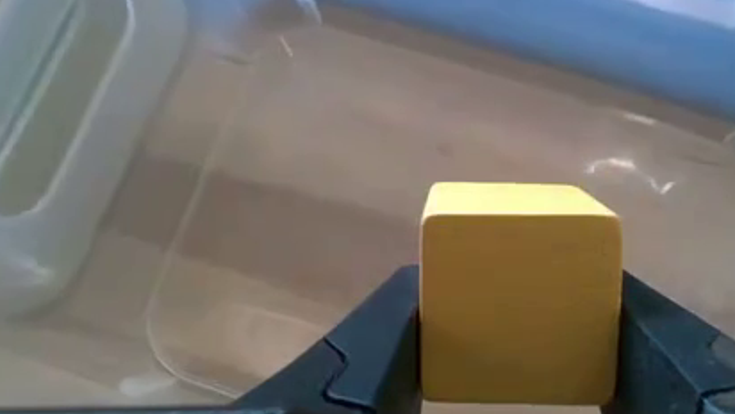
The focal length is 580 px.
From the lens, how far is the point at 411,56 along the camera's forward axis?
0.193 m

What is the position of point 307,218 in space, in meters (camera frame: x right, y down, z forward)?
(-0.018, 0.004, 0.191)

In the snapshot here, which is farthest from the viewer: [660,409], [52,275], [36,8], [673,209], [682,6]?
[52,275]

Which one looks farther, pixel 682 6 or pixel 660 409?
pixel 682 6

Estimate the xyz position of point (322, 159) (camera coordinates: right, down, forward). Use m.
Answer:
(-0.014, -0.015, 0.191)

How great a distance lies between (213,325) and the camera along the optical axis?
0.616ft

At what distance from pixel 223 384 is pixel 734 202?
0.170 meters

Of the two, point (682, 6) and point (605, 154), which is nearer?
point (682, 6)

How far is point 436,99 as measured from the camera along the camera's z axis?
0.621ft

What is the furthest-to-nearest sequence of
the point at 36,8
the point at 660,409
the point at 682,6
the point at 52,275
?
the point at 52,275
the point at 682,6
the point at 36,8
the point at 660,409

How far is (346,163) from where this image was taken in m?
0.190

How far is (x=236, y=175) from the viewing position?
7.69 inches

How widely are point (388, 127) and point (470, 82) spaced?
0.102 feet

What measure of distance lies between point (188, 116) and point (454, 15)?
0.094 meters

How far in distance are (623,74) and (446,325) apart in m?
0.131

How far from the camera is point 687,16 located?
154 millimetres

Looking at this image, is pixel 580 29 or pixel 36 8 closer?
pixel 36 8

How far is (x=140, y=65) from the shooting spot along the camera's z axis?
191 mm

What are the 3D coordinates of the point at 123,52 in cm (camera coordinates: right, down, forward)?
(-6.1, -3.9, 15.4)

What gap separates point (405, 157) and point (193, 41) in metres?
0.084

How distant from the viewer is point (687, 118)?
0.572 feet

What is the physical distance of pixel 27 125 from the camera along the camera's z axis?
13.5 cm

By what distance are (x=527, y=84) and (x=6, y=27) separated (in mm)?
138
